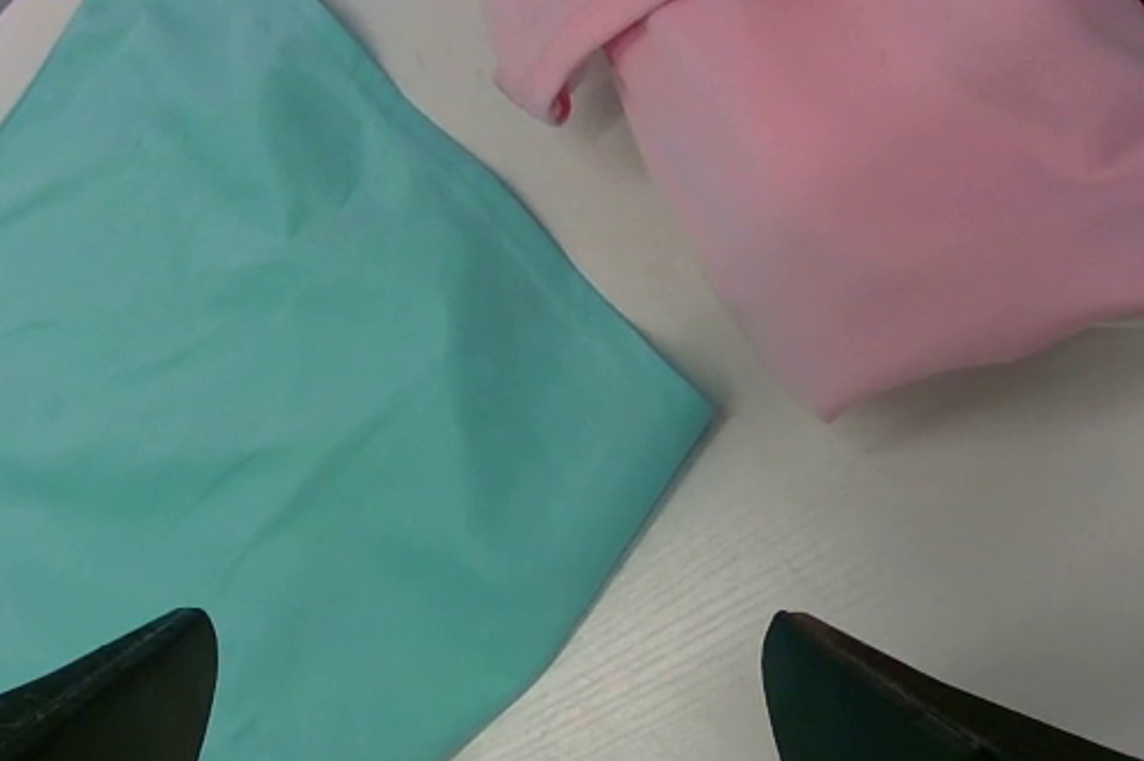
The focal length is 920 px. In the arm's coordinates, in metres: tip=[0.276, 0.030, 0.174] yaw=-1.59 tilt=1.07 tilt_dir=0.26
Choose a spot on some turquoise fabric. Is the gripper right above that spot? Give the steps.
Turquoise fabric: at (223, 349)
Where the gripper would land: (714, 622)
Error right in the image ≈ -0.216 m
Error up in the image ≈ 0.123 m
Image right, in the arm's axes = (cos(yaw), sin(yaw)) = (cos(-1.59), sin(-1.59)) = (-0.019, -1.000)
Image up, in the arm's axes = (-sin(yaw), cos(yaw)) = (1.000, -0.019)
Move = error right × image right + error up × image up = -0.216 × (-0.019, -1.000) + 0.123 × (1.000, -0.019) = (0.127, 0.214) m
Goal = tip + move = (0.276, 0.030) + (0.127, 0.214) = (0.403, 0.244) m
Length of the move = √(0.127² + 0.214²) = 0.249 m
Lined up (within 0.02 m)? 0.249 ≥ 0.02, so no
